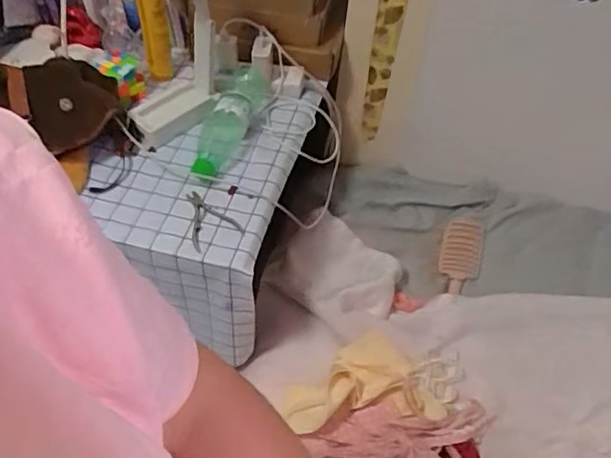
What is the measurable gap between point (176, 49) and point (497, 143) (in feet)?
2.05

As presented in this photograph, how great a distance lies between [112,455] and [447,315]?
86.1 centimetres

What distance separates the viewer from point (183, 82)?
101.4 centimetres

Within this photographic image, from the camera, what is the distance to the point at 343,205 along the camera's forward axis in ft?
3.75

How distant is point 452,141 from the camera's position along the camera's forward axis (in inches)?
47.88

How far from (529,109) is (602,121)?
117mm

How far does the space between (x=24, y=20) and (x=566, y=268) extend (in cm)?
108.5

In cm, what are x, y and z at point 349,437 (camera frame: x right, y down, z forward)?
(6.4, 31.2, 87.8)

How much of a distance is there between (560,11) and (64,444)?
98.4 centimetres

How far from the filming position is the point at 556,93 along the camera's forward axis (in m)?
1.10

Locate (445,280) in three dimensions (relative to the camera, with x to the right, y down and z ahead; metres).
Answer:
(0.249, 0.096, 1.105)

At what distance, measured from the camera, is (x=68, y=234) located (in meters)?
0.23

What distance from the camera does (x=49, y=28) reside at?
1019 millimetres

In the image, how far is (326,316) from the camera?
39.18 inches

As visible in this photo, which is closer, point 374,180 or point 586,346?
point 586,346

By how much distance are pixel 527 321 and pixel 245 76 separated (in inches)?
24.01

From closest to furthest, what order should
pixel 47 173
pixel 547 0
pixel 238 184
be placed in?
1. pixel 47 173
2. pixel 238 184
3. pixel 547 0

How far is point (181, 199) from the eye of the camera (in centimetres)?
85.7

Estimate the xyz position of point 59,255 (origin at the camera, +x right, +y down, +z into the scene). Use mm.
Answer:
(-98, 10, 226)

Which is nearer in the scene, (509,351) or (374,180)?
(509,351)

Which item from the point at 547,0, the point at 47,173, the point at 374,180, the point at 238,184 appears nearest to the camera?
the point at 47,173

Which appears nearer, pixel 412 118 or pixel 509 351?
pixel 509 351

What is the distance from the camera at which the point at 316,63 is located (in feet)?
3.34
